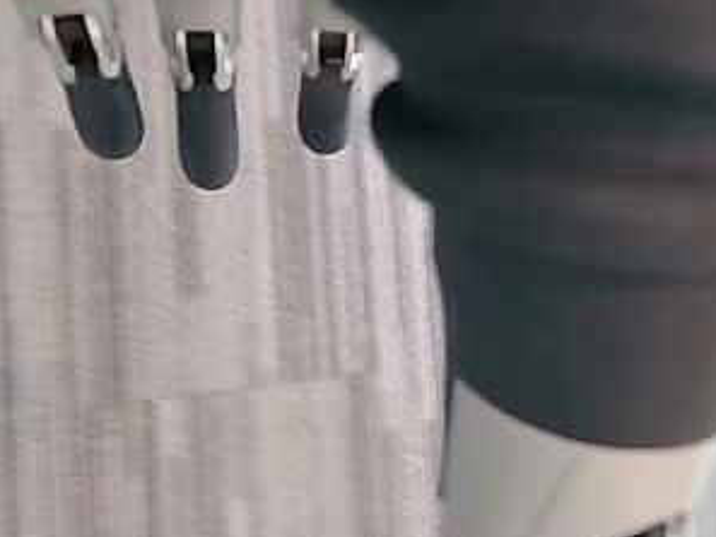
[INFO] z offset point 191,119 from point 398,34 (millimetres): 118
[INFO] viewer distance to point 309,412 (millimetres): 697
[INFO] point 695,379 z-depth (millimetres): 61
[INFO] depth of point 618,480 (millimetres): 66
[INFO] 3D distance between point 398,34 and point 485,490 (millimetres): 43
